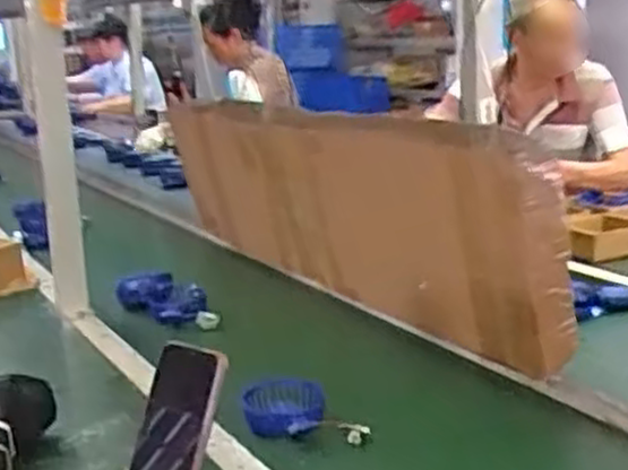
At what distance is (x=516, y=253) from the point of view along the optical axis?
0.93m

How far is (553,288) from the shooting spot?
0.93m

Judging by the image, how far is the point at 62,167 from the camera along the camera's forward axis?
143.4 centimetres

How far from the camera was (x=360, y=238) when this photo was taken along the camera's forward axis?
48.04 inches

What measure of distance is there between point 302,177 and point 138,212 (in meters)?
0.84

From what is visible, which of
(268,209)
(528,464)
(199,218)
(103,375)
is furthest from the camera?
(199,218)

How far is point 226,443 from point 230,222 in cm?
79.7

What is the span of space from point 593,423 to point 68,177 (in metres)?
0.94

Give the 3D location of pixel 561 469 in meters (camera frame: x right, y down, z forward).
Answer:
(0.241, 0.228, 0.825)

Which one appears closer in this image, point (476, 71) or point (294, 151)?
point (294, 151)

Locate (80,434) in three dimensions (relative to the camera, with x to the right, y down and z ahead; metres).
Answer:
(-0.239, 0.205, 0.881)

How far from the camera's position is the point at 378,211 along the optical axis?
1149 mm

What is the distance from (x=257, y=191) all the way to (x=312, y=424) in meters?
0.61

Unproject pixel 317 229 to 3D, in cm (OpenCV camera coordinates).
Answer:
(0.5, -0.8, 131.2)

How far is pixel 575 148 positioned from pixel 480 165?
3.568 feet

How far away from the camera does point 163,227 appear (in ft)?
6.22

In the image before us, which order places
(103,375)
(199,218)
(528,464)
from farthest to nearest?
(199,218) → (103,375) → (528,464)

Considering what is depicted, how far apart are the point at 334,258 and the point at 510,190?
0.42 m

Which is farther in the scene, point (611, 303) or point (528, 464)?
point (611, 303)

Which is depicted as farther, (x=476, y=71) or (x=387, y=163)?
(x=476, y=71)

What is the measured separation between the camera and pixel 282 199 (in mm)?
1347

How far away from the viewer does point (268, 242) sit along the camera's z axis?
57.59 inches

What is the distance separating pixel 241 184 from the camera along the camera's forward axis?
146.5cm
